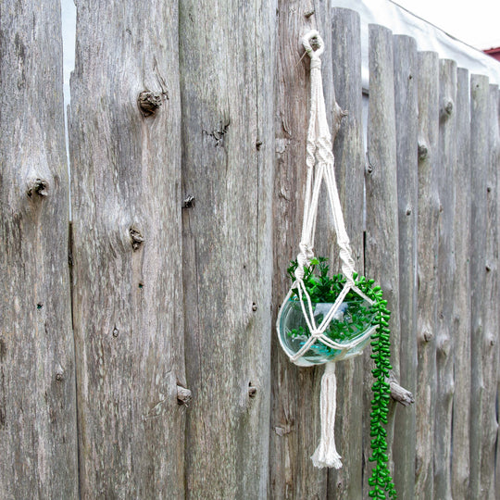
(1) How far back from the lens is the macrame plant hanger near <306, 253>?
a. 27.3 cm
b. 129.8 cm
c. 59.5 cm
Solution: b. 129.8 cm
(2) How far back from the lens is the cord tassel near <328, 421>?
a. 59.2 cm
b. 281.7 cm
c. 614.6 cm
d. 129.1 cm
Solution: d. 129.1 cm
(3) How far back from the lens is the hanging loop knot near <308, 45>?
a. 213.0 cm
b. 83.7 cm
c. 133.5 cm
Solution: c. 133.5 cm
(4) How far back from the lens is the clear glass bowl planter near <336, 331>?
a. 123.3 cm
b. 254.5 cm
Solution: a. 123.3 cm
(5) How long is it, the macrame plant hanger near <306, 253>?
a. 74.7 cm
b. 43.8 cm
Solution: a. 74.7 cm
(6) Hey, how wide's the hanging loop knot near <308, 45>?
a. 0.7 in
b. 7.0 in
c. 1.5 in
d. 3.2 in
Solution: c. 1.5 in
